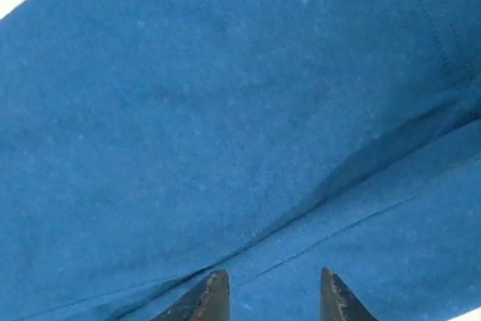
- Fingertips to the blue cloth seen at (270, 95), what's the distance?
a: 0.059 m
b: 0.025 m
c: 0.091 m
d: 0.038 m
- c: 0.091 m
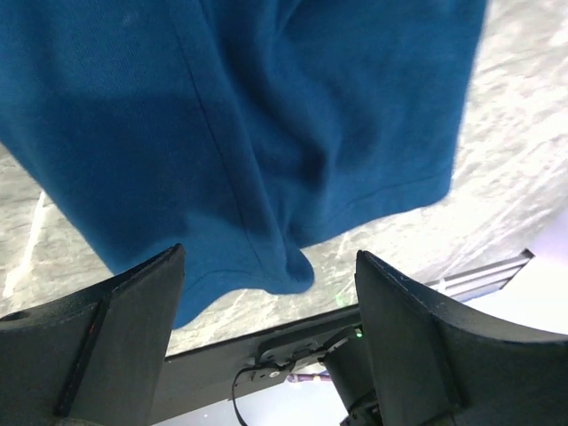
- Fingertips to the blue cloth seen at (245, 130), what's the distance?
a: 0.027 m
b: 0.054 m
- b: 0.054 m
